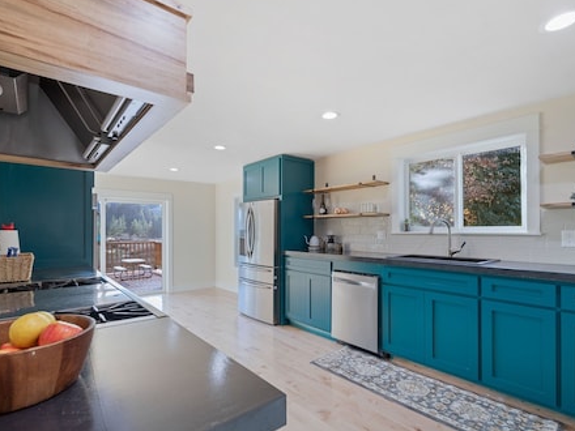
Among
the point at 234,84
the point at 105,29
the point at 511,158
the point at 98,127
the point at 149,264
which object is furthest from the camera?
the point at 149,264

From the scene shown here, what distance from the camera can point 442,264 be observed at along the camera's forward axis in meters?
2.52

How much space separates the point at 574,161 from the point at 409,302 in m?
1.64

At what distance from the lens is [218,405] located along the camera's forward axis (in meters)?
0.56

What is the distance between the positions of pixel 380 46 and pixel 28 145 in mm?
1951

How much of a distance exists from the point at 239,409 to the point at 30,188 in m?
2.56

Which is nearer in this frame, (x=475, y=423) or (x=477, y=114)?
(x=475, y=423)

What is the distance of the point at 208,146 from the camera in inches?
150

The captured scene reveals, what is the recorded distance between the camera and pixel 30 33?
543mm

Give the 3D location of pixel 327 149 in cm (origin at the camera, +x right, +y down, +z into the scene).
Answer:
(50, -83, 399)

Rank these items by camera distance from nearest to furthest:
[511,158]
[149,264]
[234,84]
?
[234,84]
[511,158]
[149,264]

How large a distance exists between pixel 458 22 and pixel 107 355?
197 centimetres

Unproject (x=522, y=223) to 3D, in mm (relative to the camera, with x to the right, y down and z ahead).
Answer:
(1964, 67, 2664)

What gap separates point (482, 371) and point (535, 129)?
1918mm

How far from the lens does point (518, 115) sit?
2646mm

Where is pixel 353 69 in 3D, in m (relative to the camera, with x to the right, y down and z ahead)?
(0.42, -0.94, 2.02)

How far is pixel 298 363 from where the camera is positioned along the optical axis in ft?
9.48

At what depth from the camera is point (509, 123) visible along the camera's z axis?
2.68 metres

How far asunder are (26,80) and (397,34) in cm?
170

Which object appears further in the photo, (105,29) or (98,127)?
(98,127)

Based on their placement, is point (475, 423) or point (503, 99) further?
point (503, 99)

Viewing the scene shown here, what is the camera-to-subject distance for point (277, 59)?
190 centimetres

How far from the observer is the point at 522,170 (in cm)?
266
